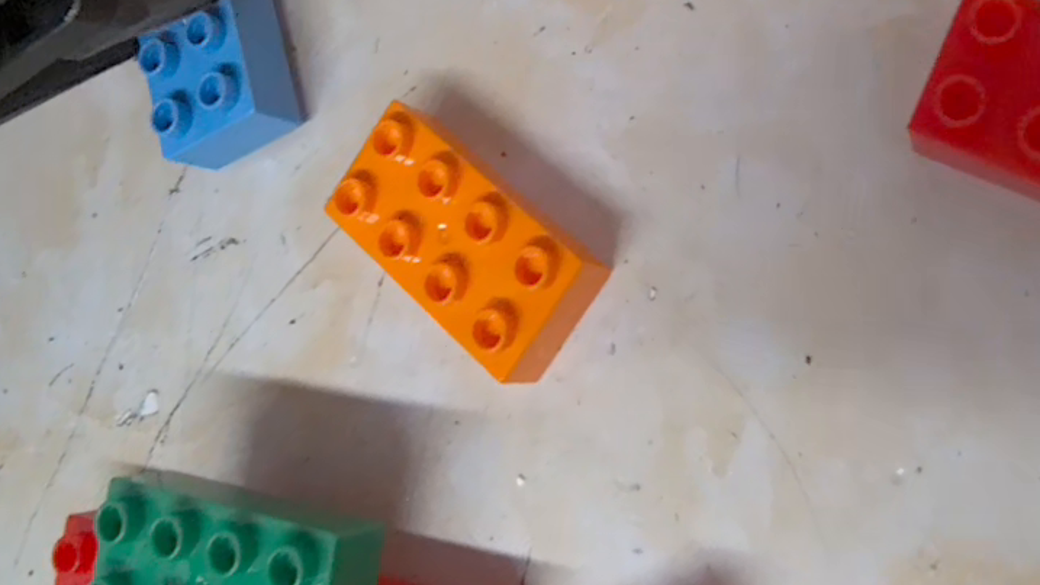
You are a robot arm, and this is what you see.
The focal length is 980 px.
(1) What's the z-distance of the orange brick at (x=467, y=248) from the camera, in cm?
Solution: around 22.9 cm
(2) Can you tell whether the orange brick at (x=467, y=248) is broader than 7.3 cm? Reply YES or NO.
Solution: NO
